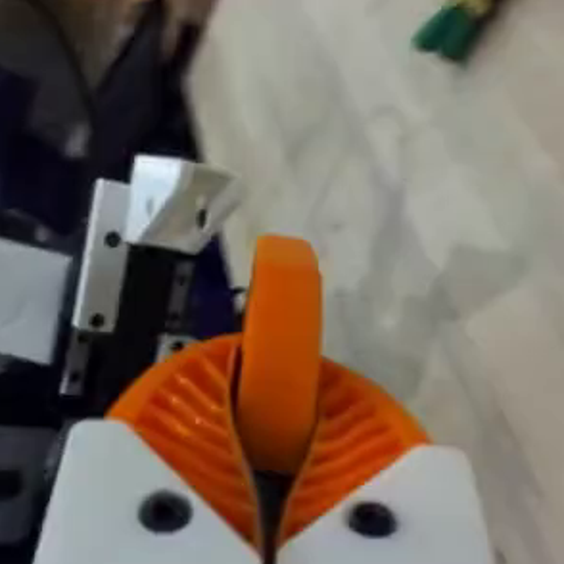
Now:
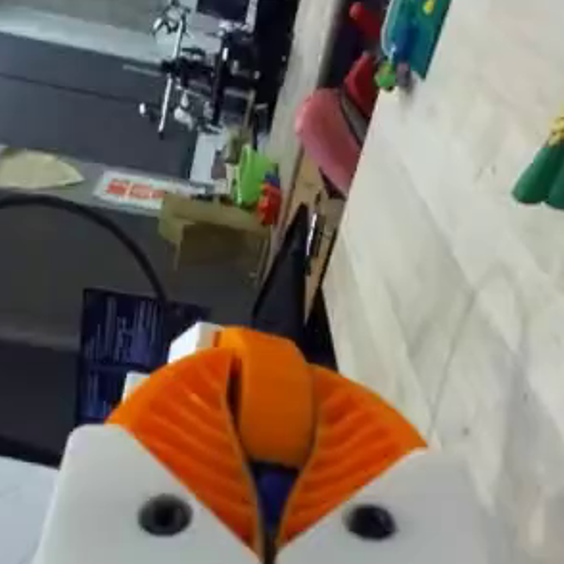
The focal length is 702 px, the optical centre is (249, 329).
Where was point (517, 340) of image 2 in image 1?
[392, 162]
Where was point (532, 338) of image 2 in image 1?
[405, 162]
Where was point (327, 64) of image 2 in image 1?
out of view
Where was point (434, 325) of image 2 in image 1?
[315, 138]
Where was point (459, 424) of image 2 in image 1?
[332, 222]
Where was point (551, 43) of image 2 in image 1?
out of view
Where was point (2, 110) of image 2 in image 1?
out of view
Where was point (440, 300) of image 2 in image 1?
[322, 116]
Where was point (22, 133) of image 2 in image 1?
out of view
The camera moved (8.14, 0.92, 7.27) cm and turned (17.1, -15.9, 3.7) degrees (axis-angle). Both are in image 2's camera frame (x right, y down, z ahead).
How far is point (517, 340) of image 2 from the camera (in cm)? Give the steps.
Match in image 1: (392, 162)
Lens distortion: small
Without the rotation = (392, 162) rotated by (-17.1, 15.9, -3.7) degrees = (601, 354)
Disparity in x = 601 - 517 = 84 px
Pixels from centre = 601 - 249 = 352 px
Depth = (focal length * move right - pixels from centre * move ahead) / disparity = (702 * 8.14 - 352 * 7.27) / 84 = (5714.28 - 2559.04) / 84 = 3155.24 / 84 = 37.6 cm
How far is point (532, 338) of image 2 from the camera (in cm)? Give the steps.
Match in image 1: (405, 162)
Lens distortion: small
Without the rotation = (405, 162) rotated by (-17.1, 15.9, -3.7) degrees = (616, 353)
Disparity in x = 616 - 532 = 84 px
Pixels from centre = 616 - 249 = 367 px
Depth = (focal length * move right - pixels from centre * move ahead) / disparity = (702 * 8.14 - 367 * 7.27) / 84 = (5714.28 - 2668.09) / 84 = 3046.19 / 84 = 36.3 cm
